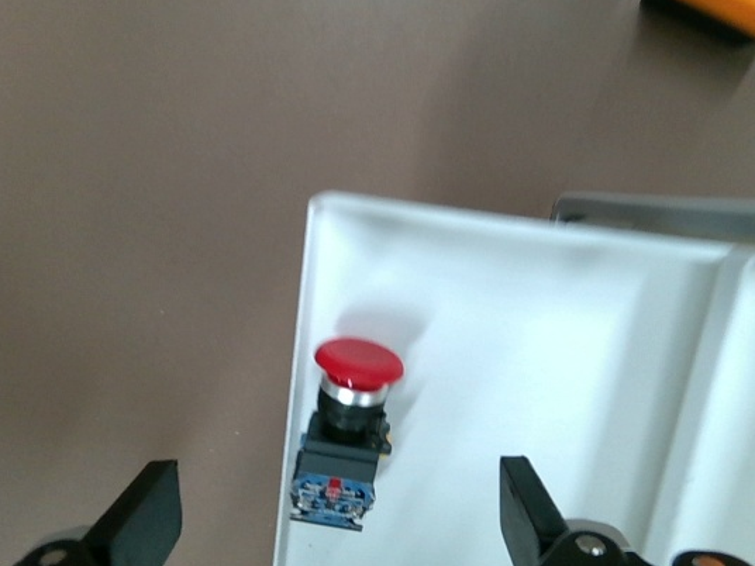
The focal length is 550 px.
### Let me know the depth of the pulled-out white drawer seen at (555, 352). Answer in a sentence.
The pulled-out white drawer seen at (555, 352) sits 251 millimetres from the camera.

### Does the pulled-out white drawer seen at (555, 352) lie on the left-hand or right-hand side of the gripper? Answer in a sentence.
The lateral correction needed for the pulled-out white drawer seen at (555, 352) is to the right.

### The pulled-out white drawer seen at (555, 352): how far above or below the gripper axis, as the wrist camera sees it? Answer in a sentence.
The TCP, moving up or down in the tool frame to center on the pulled-out white drawer seen at (555, 352), needs to go 11 millimetres up.

